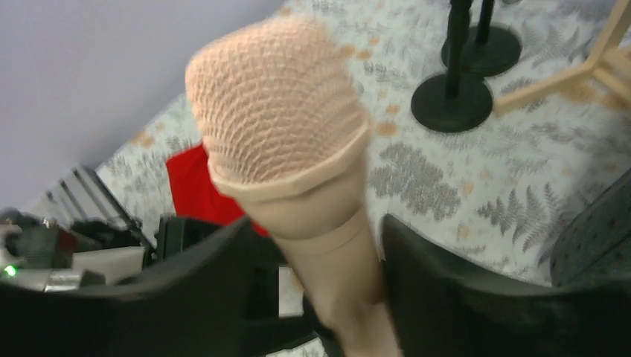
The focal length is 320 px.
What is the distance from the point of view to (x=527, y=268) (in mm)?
331

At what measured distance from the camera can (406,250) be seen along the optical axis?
106 mm

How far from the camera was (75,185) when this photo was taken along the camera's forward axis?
1.958 feet

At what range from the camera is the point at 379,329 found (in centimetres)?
12.8

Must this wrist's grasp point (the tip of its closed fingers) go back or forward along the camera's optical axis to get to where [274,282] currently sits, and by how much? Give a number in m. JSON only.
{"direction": "forward", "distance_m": 0.077}

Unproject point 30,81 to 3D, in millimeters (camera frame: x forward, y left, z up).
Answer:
(514, 465, 163)

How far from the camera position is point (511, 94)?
0.42 metres

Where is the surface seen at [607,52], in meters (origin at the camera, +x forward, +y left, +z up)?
(0.389, -0.352, 0.158)

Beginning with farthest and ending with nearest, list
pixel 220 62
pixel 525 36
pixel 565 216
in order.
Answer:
1. pixel 525 36
2. pixel 565 216
3. pixel 220 62

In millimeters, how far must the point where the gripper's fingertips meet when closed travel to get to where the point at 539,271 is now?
298

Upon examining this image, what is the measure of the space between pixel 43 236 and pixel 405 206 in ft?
1.16

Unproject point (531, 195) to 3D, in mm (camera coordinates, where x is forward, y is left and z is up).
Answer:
(368, -245, -16)

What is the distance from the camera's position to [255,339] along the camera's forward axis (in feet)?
0.54

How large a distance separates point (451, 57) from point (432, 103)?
0.244ft

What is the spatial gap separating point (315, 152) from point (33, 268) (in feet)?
0.36

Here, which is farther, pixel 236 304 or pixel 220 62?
pixel 236 304

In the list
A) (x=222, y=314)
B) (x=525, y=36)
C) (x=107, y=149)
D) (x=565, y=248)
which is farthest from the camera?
(x=107, y=149)

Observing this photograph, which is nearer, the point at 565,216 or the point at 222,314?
the point at 222,314

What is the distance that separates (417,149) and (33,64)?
61.0 cm

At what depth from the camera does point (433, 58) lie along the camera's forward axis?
52.0 centimetres

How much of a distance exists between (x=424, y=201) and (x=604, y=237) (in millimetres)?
198

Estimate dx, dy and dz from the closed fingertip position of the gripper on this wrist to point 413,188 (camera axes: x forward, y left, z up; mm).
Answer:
(263, -122, 10)

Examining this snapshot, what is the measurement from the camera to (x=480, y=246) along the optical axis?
0.35 metres

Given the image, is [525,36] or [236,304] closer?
[236,304]

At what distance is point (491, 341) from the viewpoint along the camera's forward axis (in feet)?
0.19

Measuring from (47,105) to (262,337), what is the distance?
2.013 ft

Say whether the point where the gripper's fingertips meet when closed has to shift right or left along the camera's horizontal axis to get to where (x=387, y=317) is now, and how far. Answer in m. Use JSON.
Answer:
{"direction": "right", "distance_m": 0.029}
